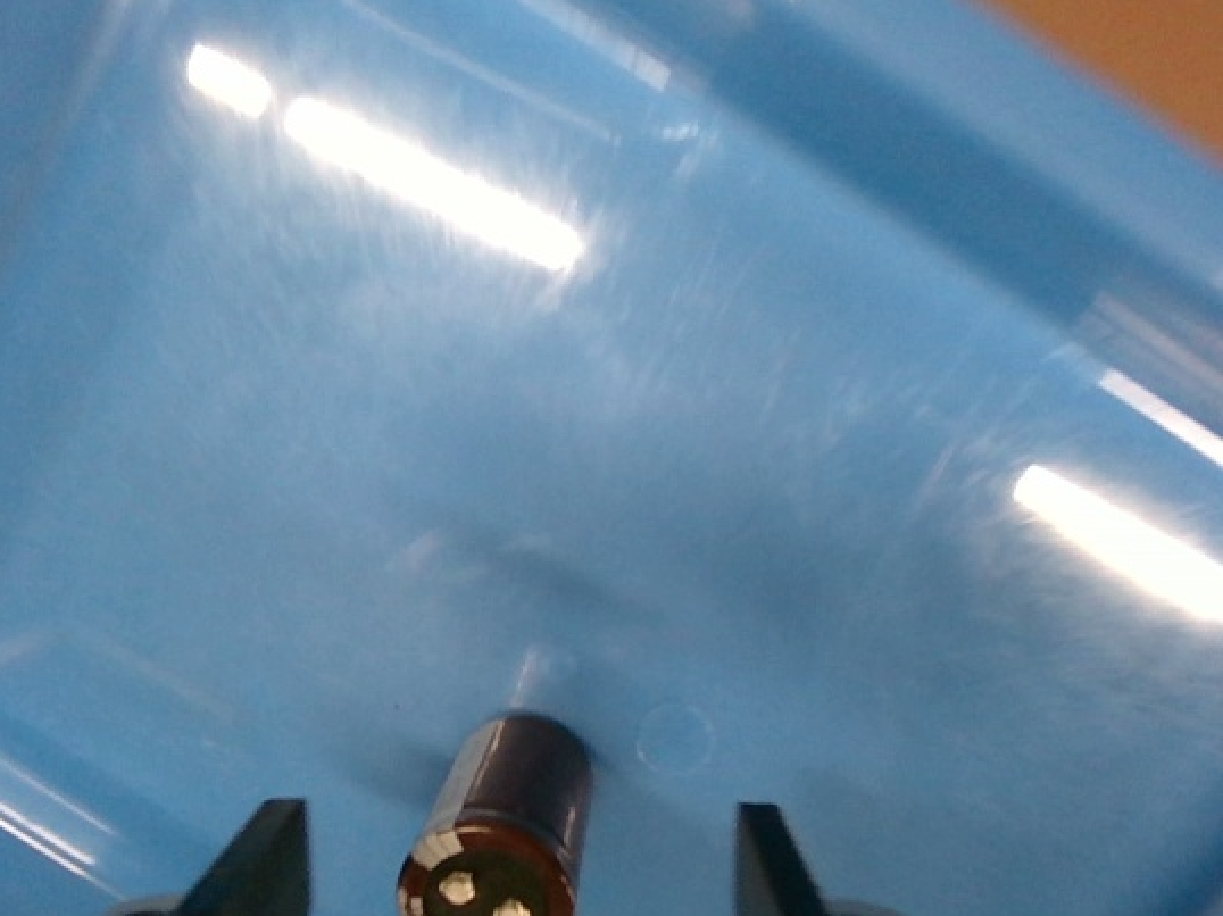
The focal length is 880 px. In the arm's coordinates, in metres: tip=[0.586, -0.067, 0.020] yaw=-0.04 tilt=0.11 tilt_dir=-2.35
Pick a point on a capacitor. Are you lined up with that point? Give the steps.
Capacitor: pixel (489, 873)
Going straight down, the gripper lands at: (520, 865)
Error right in the picture: about -0.002 m
Error up in the picture: about 0.009 m
Picture right, in the arm's axes = (cos(yaw), sin(yaw)) = (cos(-0.04), sin(-0.04)) = (0.999, -0.040)
Picture up, in the arm's axes = (-sin(yaw), cos(yaw)) = (0.040, 0.999)
Move = error right * picture right + error up * picture up = -0.002 * (0.999, -0.040) + 0.009 * (0.040, 0.999) = (-0.002, 0.009) m
Target = tip + move = (0.586, -0.067) + (-0.002, 0.009) = (0.584, -0.058) m
Length of the move = sqrt((-0.002)^2 + 0.009^2) = 0.009 m
Lined up (within 0.02 m)? 0.009 < 0.02, so yes
